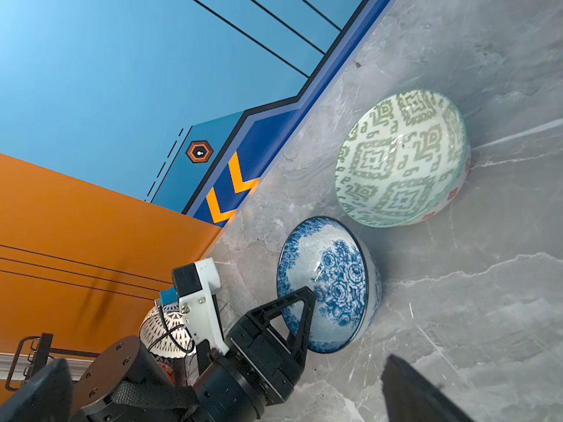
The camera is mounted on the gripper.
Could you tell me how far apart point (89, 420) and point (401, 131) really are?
roughly 34.8 centimeters
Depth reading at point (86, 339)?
roughly 78.2 centimeters
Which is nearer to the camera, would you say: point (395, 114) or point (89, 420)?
point (89, 420)
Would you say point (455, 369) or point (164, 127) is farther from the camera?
point (164, 127)
